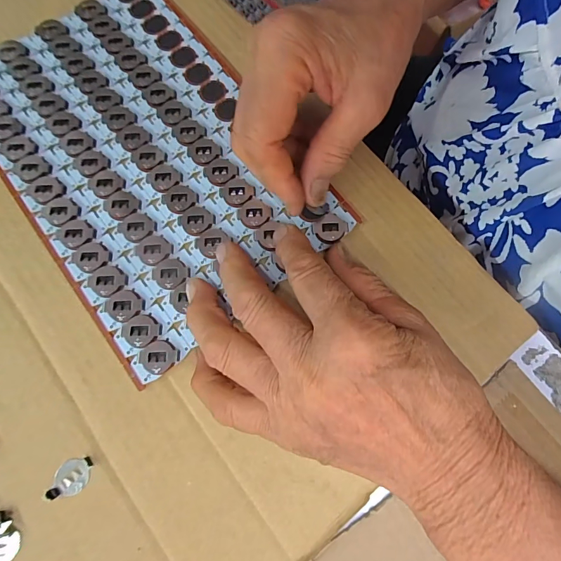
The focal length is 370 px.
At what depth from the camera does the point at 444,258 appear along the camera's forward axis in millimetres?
214

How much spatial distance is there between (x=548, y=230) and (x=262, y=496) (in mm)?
213

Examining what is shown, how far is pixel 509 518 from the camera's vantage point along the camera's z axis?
14.0cm

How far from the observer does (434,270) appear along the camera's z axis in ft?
0.703

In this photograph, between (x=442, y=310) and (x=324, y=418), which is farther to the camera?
(x=442, y=310)

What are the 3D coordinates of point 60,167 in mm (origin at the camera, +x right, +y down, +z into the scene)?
(-134, -72, 252)

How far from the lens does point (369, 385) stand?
0.144m

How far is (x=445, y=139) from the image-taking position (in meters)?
0.239

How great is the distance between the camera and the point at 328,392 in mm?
149

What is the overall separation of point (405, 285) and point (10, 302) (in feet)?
0.749

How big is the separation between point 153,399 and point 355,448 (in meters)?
0.116

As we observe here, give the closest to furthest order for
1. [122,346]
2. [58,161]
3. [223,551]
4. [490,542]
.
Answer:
[490,542], [223,551], [122,346], [58,161]

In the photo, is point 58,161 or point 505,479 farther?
point 58,161

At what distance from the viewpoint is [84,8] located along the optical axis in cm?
27.6

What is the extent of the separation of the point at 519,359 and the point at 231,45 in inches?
11.08

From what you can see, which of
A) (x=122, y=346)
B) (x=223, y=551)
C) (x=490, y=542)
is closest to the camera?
(x=490, y=542)

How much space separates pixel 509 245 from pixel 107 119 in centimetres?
26.9

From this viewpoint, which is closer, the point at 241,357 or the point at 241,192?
the point at 241,357

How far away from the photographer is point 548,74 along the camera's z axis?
17.2 cm

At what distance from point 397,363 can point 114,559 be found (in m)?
0.171

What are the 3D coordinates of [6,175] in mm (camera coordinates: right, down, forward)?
(-164, -66, 253)

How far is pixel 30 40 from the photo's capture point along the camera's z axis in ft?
0.906

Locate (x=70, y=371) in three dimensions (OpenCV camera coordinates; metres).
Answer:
(-0.112, 0.048, 0.229)
